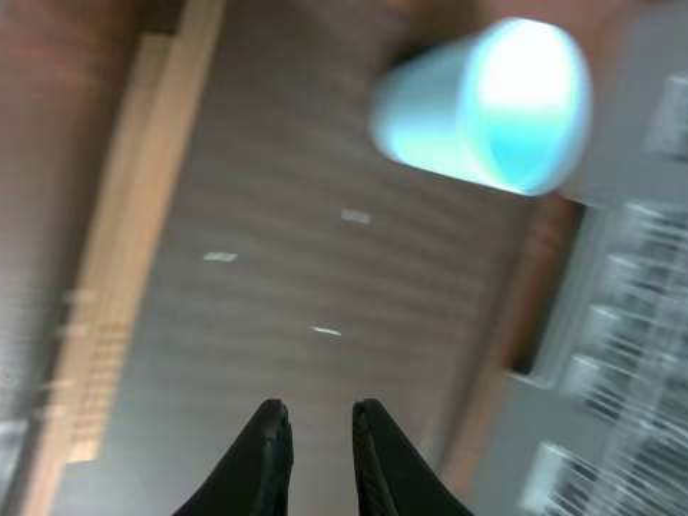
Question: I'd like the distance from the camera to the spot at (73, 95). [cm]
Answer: ~20 centimetres

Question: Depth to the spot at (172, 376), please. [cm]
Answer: ~24 centimetres

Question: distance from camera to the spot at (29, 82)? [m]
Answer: ~0.19 metres

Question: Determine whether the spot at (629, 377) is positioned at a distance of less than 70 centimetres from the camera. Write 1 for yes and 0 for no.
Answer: 1

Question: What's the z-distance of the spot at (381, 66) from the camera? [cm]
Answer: ~27 centimetres

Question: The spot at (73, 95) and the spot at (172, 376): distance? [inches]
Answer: ~6 inches

